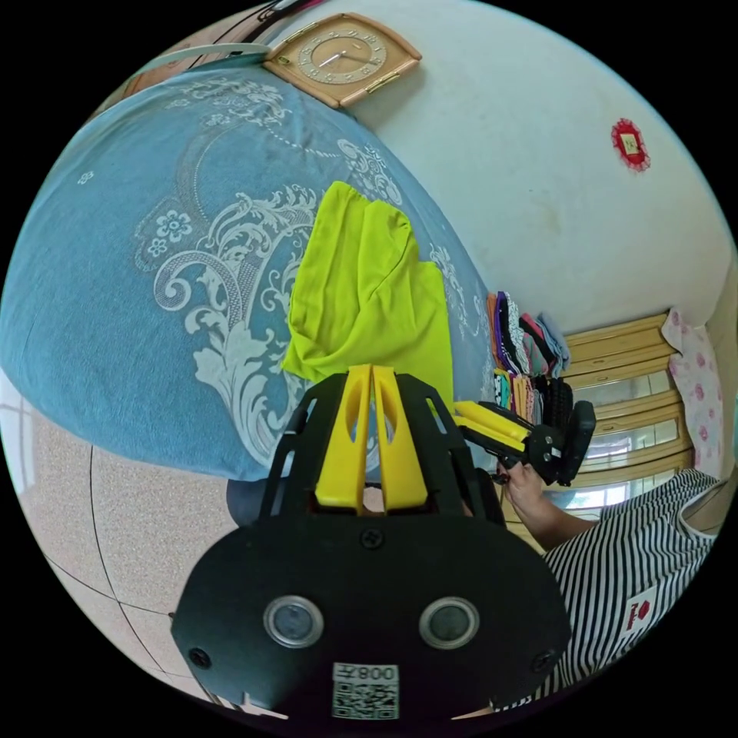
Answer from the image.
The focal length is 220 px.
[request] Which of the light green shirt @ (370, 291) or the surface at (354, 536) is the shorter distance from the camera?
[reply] the surface at (354, 536)
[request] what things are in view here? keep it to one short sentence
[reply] there's a bright yellow-green garment on a blue patterned cover, a wooden clock, stacks of folded clothes, a red decoration on the wall, black and yellow grippers and a person in a striped shirt.
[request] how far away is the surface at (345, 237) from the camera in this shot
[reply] around 39.7 centimetres
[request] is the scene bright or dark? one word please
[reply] bright
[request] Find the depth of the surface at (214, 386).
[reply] around 20.8 centimetres
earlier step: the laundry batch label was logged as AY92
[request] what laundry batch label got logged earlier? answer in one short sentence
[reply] the laundry batch label was logged as AY92.
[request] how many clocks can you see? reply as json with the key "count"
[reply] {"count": 1}
